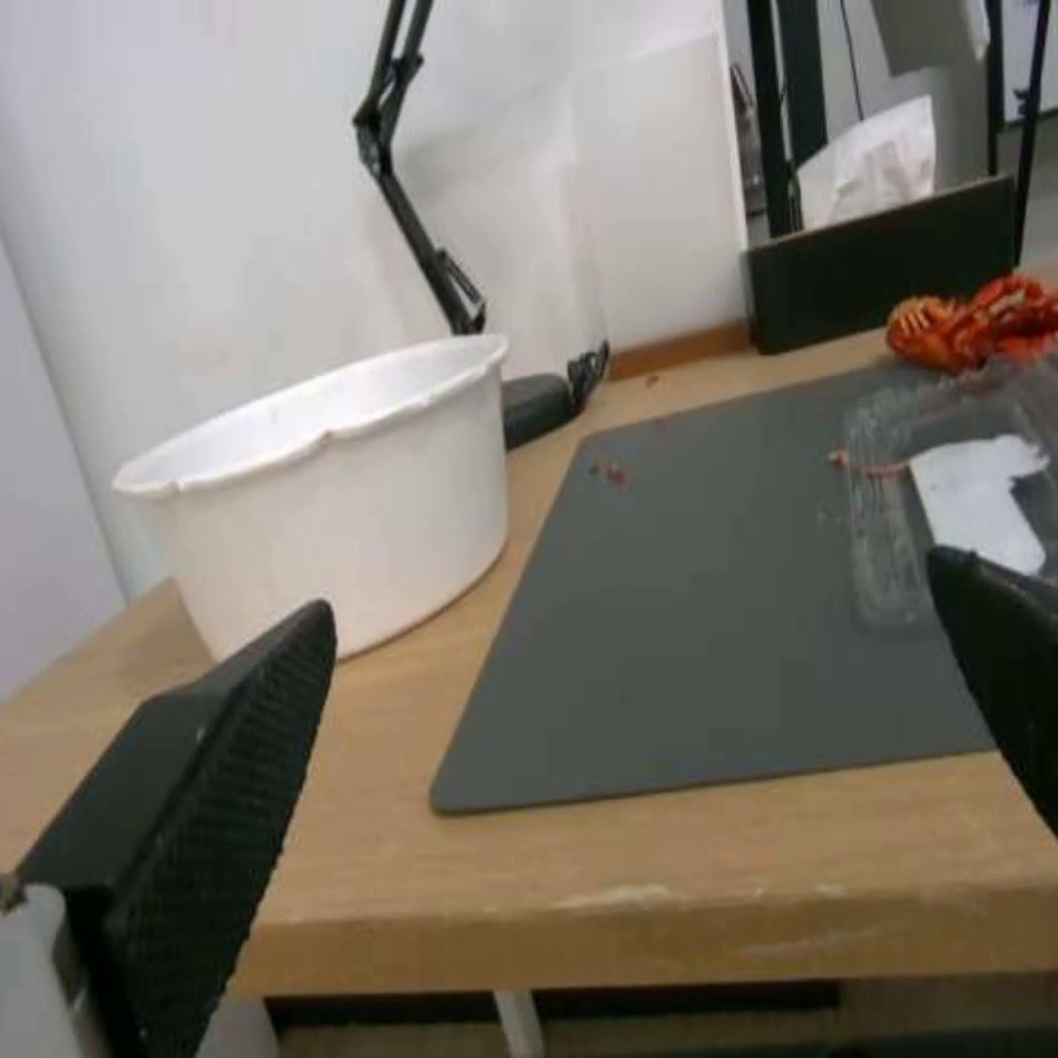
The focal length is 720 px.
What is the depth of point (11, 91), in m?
0.891
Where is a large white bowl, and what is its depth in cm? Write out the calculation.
Location: (348, 490)
Opposite edges: (175, 578), (503, 449)
Span in pixels = √((503 − 175)² + (578 − 449)²) = 352 px
Physical span ≈ 18.2 cm
Distance = focal length × physical span ÷ span in pixels = 720 × 18.2 ÷ 352 = 37.2 cm
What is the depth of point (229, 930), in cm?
8.5
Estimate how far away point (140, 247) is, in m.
0.914
